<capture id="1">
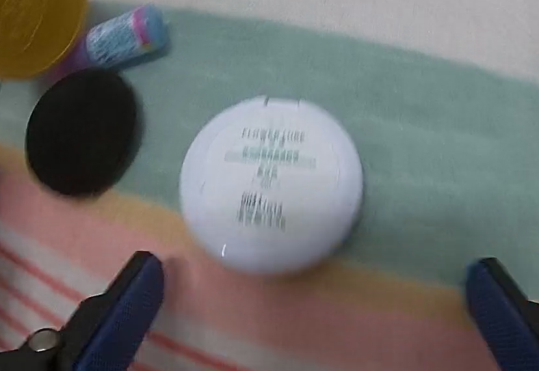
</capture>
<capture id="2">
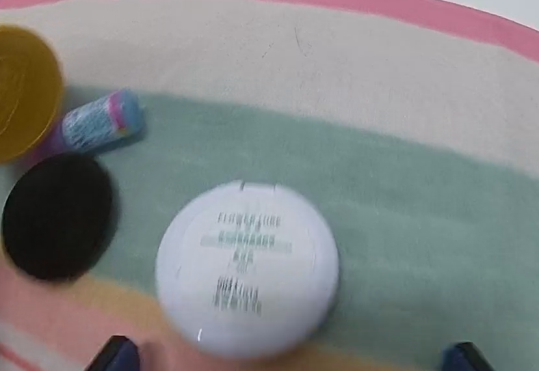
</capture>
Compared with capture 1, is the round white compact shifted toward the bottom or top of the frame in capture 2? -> Bottom.
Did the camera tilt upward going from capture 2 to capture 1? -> No.
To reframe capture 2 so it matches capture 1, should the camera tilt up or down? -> Down.
